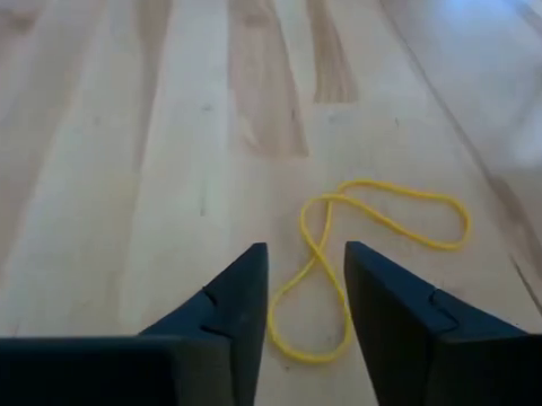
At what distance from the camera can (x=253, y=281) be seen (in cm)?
7.9

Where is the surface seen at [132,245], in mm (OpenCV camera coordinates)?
(-59, 18, 159)

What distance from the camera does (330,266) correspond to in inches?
6.36

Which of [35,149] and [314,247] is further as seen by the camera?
[35,149]

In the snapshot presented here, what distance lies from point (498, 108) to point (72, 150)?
10.59 inches

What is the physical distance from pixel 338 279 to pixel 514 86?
0.741ft

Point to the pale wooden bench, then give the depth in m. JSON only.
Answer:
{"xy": [89, 169], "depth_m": 0.182}

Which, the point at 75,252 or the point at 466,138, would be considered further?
the point at 466,138

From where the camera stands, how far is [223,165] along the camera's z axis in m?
0.193

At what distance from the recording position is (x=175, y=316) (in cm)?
6.5

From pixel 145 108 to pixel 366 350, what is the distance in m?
0.183

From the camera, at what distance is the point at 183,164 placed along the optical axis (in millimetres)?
191

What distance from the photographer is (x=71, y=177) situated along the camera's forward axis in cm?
17.8

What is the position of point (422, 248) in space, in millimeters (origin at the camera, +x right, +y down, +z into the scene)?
(72, 22, 172)

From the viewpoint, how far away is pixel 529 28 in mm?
333

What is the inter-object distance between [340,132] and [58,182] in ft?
0.500

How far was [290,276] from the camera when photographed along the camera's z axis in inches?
6.17

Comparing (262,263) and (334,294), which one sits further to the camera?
(334,294)
